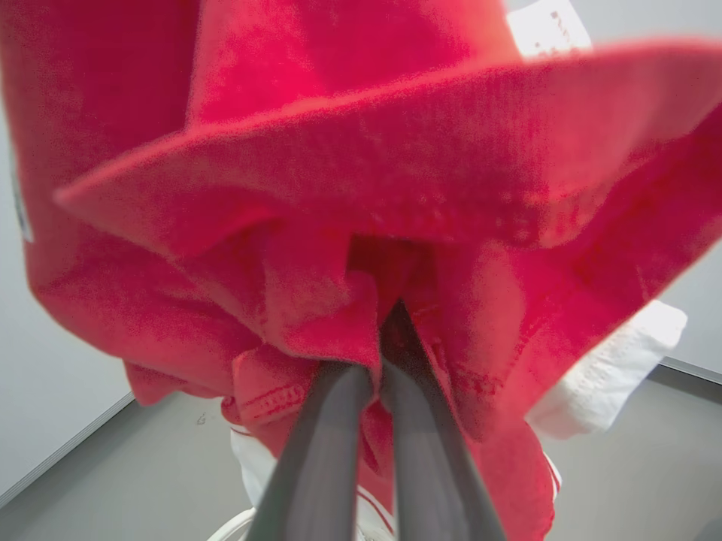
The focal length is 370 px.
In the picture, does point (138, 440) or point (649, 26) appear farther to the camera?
point (138, 440)

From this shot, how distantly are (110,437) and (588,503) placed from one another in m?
0.724

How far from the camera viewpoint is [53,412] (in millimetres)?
487

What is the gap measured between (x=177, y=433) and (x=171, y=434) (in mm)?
11

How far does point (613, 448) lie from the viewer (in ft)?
1.750

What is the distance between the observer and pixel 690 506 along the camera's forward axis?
461 mm

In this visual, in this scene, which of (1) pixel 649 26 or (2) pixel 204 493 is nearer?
(1) pixel 649 26

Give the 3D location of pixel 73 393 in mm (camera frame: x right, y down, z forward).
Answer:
(-400, 172, 503)

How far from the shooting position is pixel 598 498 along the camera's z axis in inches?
18.93

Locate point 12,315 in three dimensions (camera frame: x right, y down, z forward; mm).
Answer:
(-406, 52, 416)

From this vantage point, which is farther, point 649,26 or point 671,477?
point 671,477

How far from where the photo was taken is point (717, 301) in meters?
0.473

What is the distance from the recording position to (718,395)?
578 millimetres

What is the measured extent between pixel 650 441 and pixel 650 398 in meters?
0.083

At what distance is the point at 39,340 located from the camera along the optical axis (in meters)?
0.448

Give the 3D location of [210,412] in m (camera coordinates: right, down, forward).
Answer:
(-0.256, 0.243, 0.624)

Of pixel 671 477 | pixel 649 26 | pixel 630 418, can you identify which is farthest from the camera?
pixel 630 418

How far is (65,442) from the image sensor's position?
513 millimetres

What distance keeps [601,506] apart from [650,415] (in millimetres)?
189

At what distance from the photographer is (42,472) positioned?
0.501m

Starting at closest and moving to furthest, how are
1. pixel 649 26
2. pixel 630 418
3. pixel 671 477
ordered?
1. pixel 649 26
2. pixel 671 477
3. pixel 630 418

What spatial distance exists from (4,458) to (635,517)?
818mm

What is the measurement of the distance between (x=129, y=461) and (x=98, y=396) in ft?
0.388
